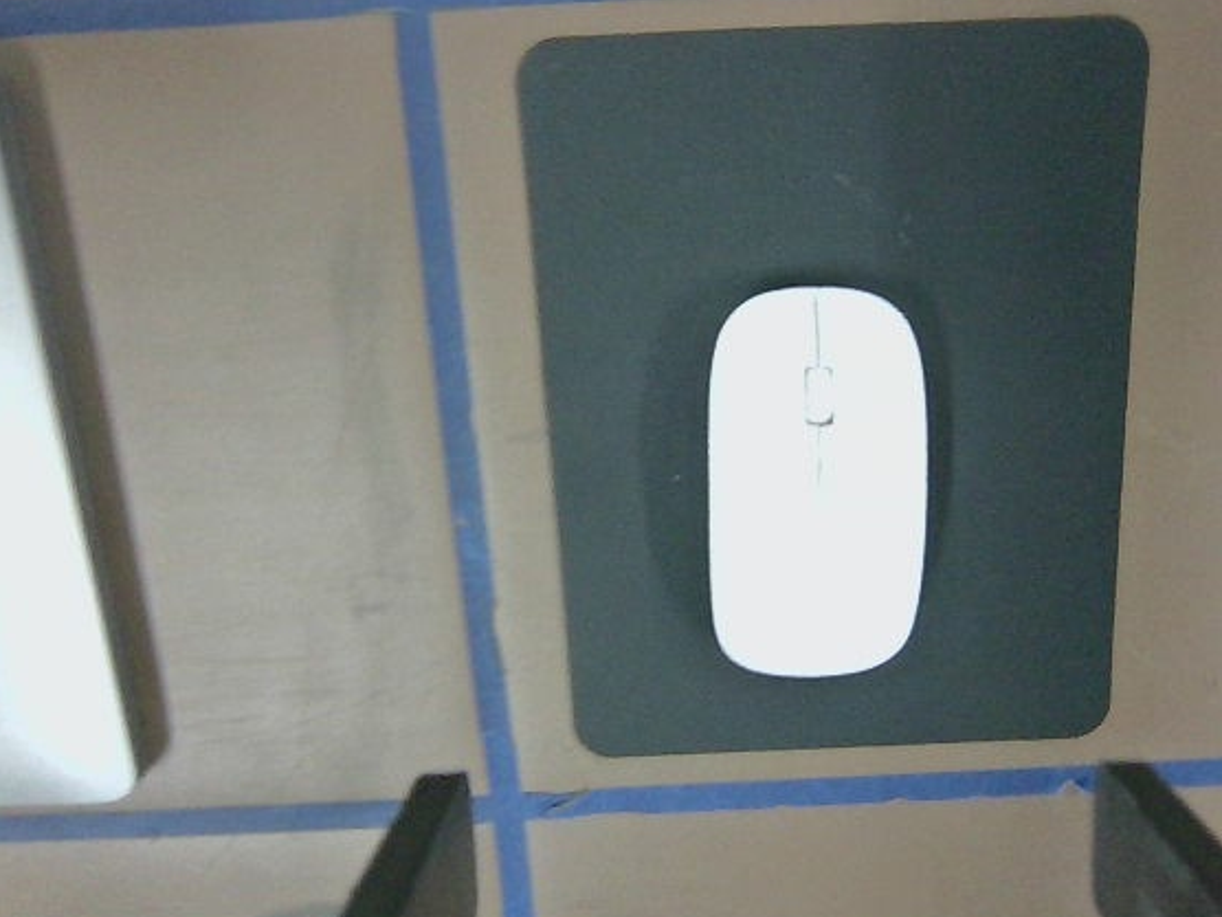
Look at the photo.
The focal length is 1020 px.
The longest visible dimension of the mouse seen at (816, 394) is 10.9 centimetres.
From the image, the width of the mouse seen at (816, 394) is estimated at 5.8 centimetres.
